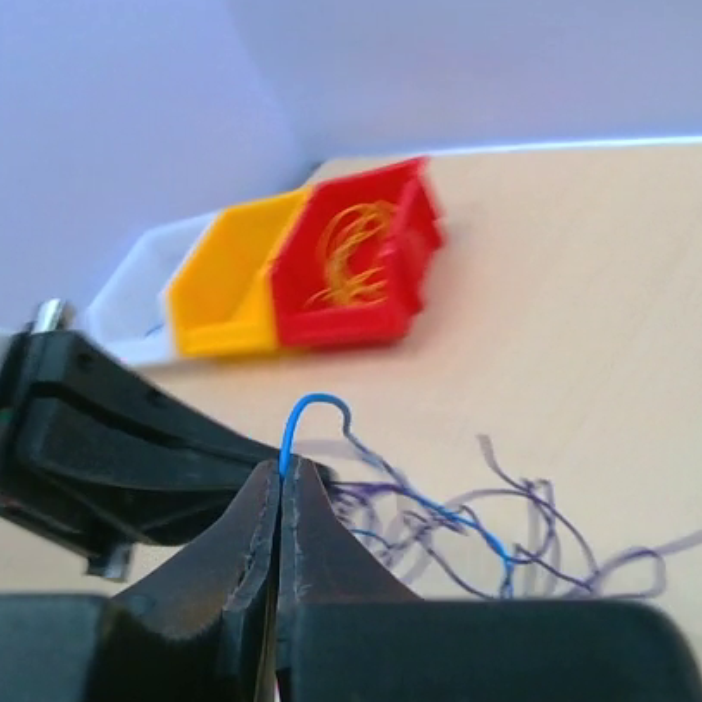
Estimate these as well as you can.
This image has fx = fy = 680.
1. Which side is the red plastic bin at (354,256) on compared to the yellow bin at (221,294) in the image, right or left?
Right
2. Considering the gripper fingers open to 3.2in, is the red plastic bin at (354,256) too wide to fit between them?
Yes
